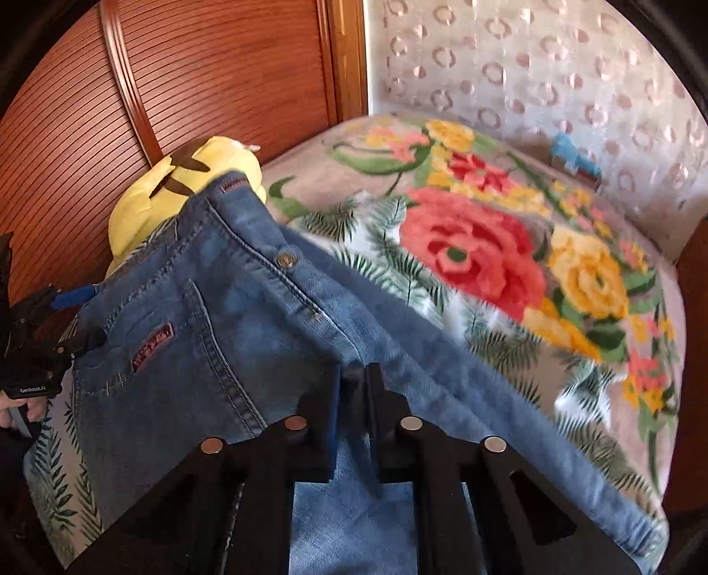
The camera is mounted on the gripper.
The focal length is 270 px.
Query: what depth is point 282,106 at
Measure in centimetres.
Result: Approx. 69.8 cm
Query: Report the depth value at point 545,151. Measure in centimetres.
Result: Approx. 108.7 cm
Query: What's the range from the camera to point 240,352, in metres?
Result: Approx. 0.129 m
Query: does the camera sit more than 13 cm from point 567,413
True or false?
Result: True
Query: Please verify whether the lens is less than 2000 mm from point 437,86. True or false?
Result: True
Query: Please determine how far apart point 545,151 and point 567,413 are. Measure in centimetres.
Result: Approx. 151.6 cm
